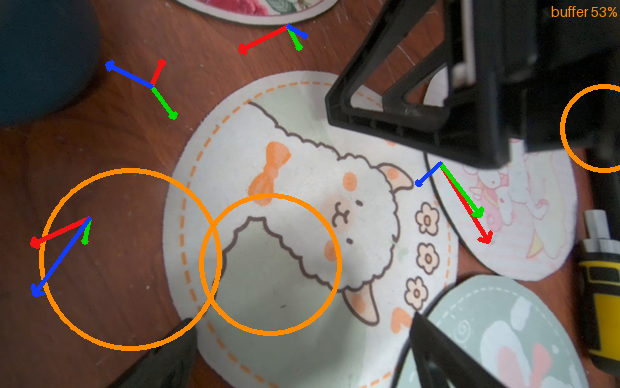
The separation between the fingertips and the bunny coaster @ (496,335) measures 14 centimeters.
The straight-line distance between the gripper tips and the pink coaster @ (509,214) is 18 centimeters.
